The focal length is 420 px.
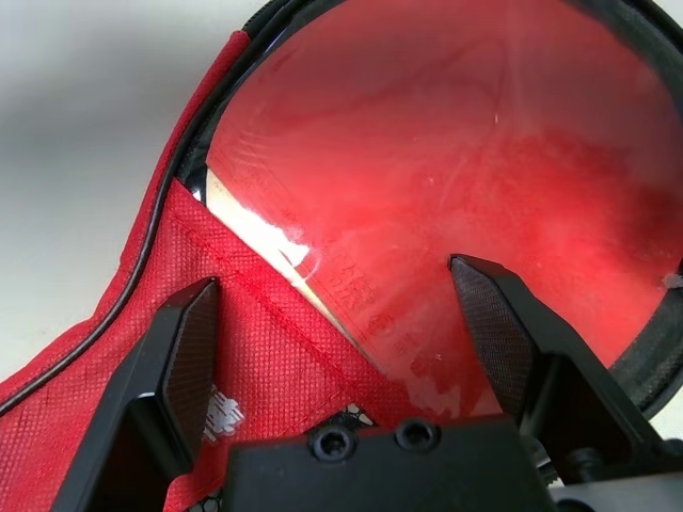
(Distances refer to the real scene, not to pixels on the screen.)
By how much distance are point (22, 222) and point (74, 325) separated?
41 millimetres

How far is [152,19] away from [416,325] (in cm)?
14.4

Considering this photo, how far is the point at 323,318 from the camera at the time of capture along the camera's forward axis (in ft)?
0.42

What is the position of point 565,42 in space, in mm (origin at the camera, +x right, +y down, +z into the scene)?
(83, -77, 150)

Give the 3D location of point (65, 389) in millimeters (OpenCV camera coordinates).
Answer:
(-81, 40, 125)

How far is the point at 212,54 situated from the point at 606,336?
0.546ft

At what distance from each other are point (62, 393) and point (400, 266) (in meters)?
0.11

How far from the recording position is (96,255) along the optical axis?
13.9 centimetres

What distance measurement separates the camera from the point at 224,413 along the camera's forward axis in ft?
0.40

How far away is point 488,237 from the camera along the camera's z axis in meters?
0.14

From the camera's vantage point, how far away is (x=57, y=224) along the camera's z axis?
140 millimetres

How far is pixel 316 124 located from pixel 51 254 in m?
0.10

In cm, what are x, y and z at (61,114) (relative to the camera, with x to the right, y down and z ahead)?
(-9.6, -4.9, 14.5)

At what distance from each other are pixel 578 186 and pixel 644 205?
2.4 cm

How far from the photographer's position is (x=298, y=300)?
129mm

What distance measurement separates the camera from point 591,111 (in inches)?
5.82

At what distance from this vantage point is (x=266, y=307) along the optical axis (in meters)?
0.13

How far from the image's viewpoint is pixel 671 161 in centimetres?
14.7
